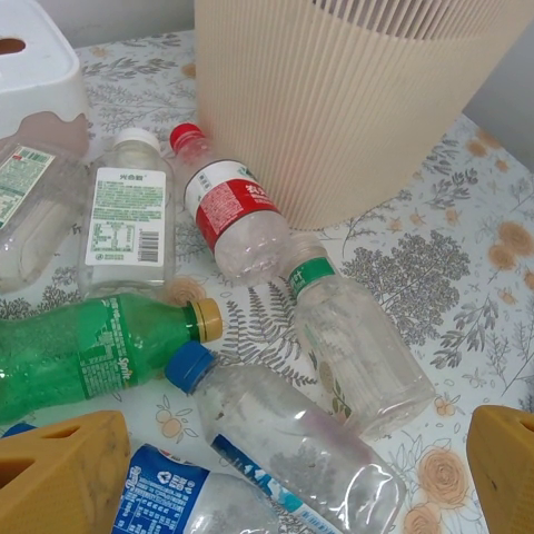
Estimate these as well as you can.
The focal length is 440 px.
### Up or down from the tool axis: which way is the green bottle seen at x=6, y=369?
Down

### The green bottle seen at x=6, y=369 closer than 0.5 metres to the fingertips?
Yep

